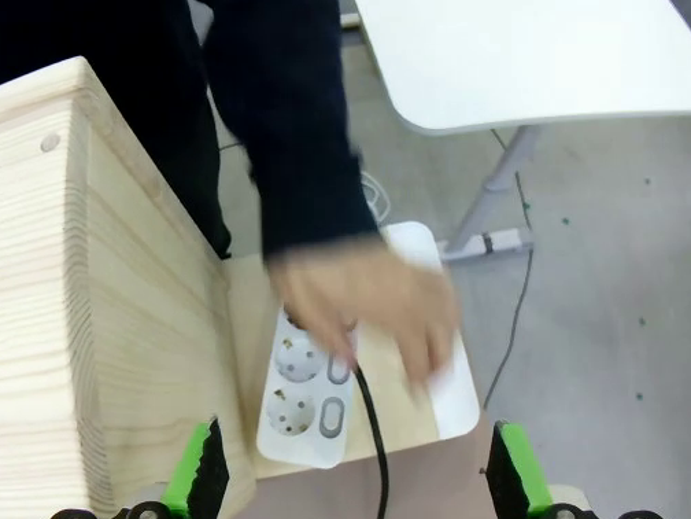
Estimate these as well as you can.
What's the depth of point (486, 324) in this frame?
I'd estimate 141.2 cm.

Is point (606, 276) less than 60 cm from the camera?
no

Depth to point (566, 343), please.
138.5 cm, roughly.

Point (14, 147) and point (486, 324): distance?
That's roughly 138.9 cm.

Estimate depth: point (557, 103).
Its depth is about 59.5 cm.

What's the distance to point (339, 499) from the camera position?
43.0 cm, roughly.

